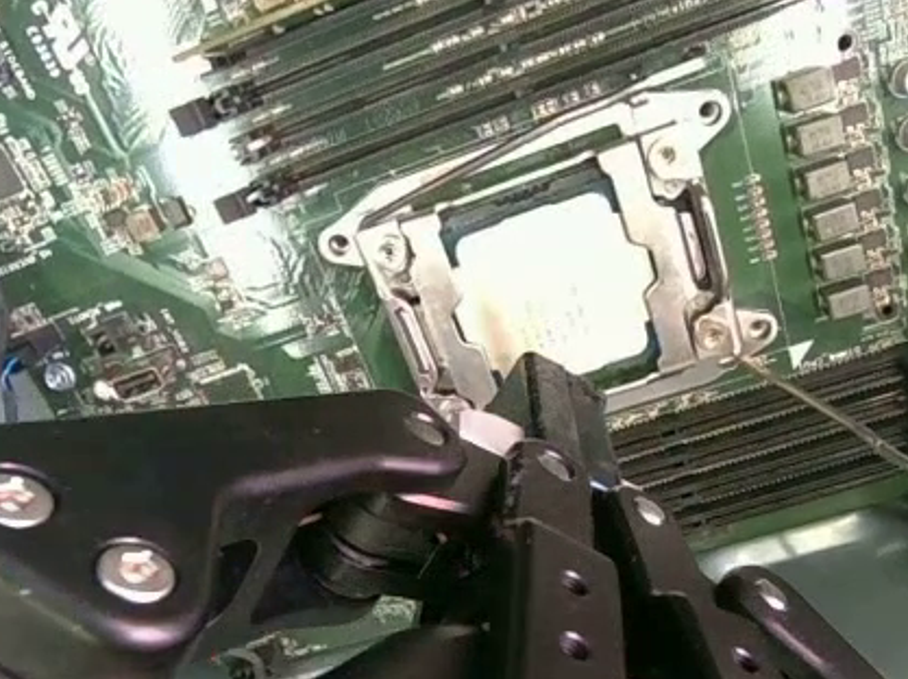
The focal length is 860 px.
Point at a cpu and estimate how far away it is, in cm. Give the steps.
Position in the image: (549, 294)
Edge pixels: (455, 306), (652, 272)
Apparent span = sqrt((652 - 455)^2 + (306 - 272)^2) = 200 px
True span: about 5.0 cm
Depth = focal length * true span / apparent span = 860 * 5.0 / 200 = 21.5 cm
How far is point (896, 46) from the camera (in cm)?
19.5
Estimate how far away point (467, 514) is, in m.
0.12
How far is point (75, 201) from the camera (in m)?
0.22
